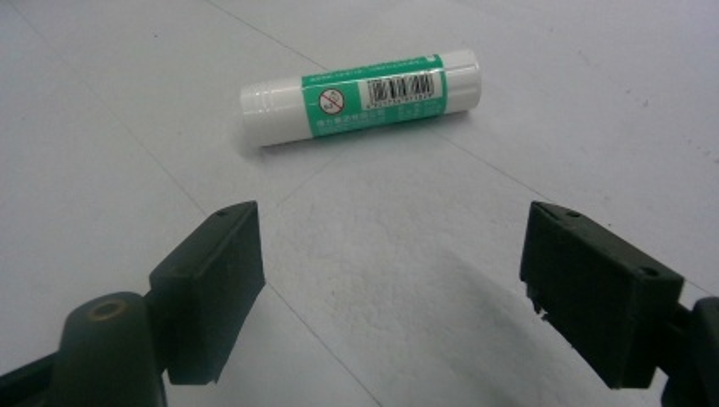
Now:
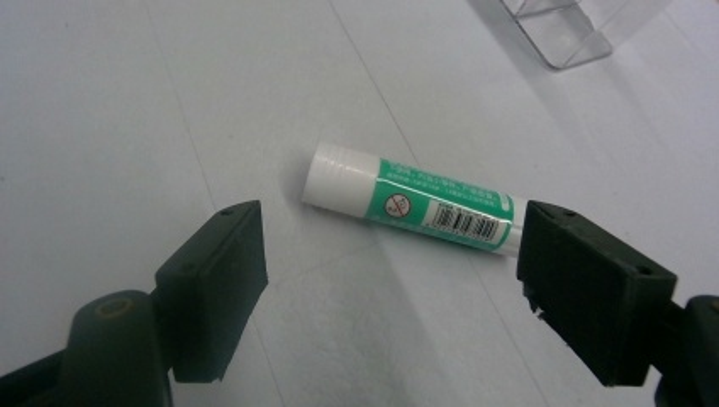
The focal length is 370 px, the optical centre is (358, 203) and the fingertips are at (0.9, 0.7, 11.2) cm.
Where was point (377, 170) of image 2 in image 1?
[300, 83]
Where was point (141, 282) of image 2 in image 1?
[134, 283]
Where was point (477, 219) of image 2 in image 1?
[409, 79]
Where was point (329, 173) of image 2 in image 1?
[259, 103]
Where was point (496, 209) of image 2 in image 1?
[422, 64]
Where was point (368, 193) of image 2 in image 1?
[300, 103]
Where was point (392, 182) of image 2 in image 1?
[317, 85]
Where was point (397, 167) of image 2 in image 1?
[317, 74]
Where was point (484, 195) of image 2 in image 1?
[407, 60]
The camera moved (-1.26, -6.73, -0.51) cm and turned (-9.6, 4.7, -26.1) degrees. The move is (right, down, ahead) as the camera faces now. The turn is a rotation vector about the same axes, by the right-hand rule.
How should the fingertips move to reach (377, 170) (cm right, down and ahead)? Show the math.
In image 1: (300, 83)
Lens distortion: small
Without the rotation = (300, 83) rotated by (9.6, -4.7, 26.1) degrees = (343, -12)
Disparity in y = -12 − 170 = -182 px
Pixels from centre = -12 − 203 = -215 px
Depth = (focal length × move down − pixels from centre × move ahead) / disparity = (370 × (-6.73) − (-215) × (-0.51)) / (-182) = (-2490.1 − 109.65) / (-182) = -2599.75 / (-182) = 14.3 cm
Right of the camera = (x − centre x) × depth / focal length = (377 − 358) × 14.3 / 370 = 0.7 cm
Down from the camera = (y − centre y) × depth / focal length = (170 − 203) × 14.3 / 370 = -1.3 cm
From the fingertips = (right, down, depth) − fingertips = (0.7, -1.3, 14.3) − (0.9, 0.7, 11.2) = (-0.2, -2.0, 3.1) cm
Between the fingers? no
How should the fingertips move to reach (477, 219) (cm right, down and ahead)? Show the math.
In image 1: (409, 79)
Lens distortion: small
Without the rotation = (409, 79) rotated by (9.6, -4.7, 26.1) degrees = (448, 41)
Disparity in y = 41 − 219 = -178 px
Pixels from centre = 41 − 203 = -162 px
Depth = (focal length × move down − pixels from centre × move ahead) / disparity = (370 × (-6.73) − (-162) × (-0.51)) / (-178) = (-2490.1 − 82.62) / (-178) = -2572.72 / (-178) = 14.5 cm
Right of the camera = (x − centre x) × depth / focal length = (477 − 358) × 14.5 / 370 = 4.7 cm
Down from the camera = (y − centre y) × depth / focal length = (219 − 203) × 14.5 / 370 = 0.6 cm
From the fingertips = (right, down, depth) − fingertips = (4.7, 0.6, 14.5) − (0.9, 0.7, 11.2) = (3.8, -0.1, 3.3) cm
Between the fingers? no
